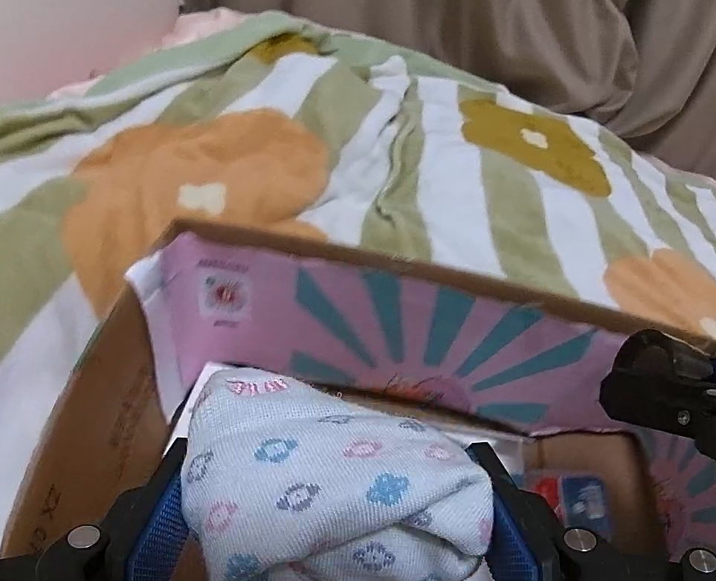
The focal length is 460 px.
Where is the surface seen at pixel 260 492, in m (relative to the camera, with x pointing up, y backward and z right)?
(-0.038, -0.080, -0.018)

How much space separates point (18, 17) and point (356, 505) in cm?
69.7

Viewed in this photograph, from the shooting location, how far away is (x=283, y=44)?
547mm

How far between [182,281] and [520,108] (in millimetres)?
727

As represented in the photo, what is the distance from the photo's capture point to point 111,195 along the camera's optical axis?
29.5 centimetres

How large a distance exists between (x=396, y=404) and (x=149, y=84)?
1.285 feet

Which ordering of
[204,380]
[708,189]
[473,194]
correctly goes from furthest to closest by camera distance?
[708,189], [473,194], [204,380]

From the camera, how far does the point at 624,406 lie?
14.5 cm

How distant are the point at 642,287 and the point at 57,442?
1.624 ft

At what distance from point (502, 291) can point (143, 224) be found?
0.24m

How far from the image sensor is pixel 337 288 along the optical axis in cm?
21.5

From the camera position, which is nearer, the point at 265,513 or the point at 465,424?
the point at 265,513

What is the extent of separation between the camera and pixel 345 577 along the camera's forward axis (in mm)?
80

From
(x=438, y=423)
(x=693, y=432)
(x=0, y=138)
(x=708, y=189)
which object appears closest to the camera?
(x=693, y=432)

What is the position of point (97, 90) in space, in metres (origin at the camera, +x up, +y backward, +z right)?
(0.212, -0.381, -0.261)

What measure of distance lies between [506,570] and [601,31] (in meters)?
0.98

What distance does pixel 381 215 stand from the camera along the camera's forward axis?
426 mm

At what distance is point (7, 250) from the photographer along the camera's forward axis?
206 mm

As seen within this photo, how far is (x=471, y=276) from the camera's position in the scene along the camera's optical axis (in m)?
0.21

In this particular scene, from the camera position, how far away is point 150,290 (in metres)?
0.18

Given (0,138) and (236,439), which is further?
(0,138)

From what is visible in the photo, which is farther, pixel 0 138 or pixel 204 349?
pixel 0 138

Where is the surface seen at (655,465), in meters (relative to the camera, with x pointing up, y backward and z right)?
(-0.108, -0.236, 0.196)
